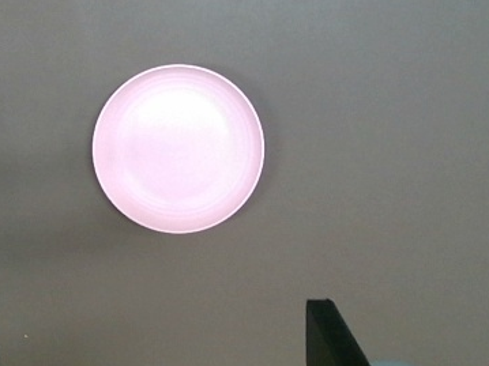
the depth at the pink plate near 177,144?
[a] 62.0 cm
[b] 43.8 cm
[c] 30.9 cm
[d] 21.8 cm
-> [a] 62.0 cm
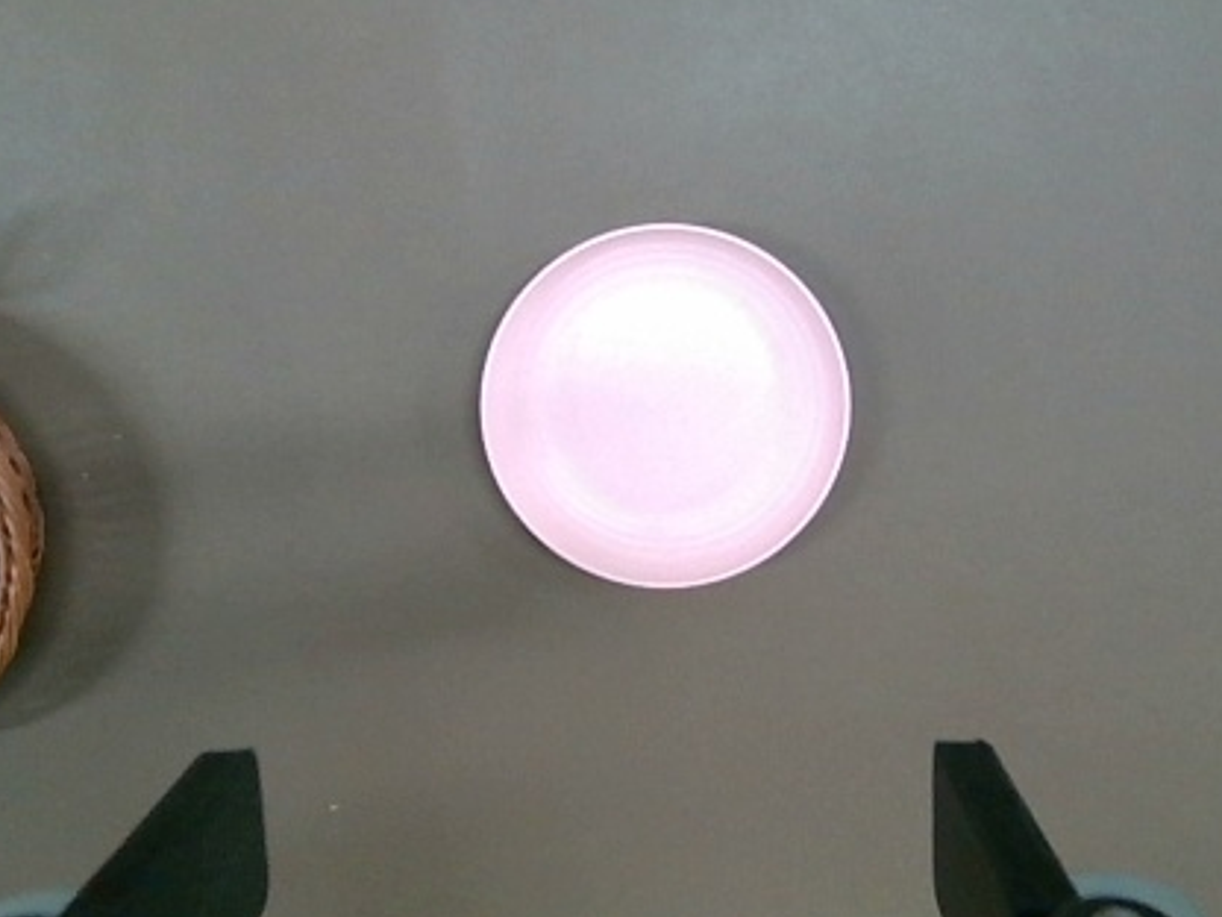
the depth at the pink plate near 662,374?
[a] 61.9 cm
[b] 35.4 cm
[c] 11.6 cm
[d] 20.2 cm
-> [a] 61.9 cm
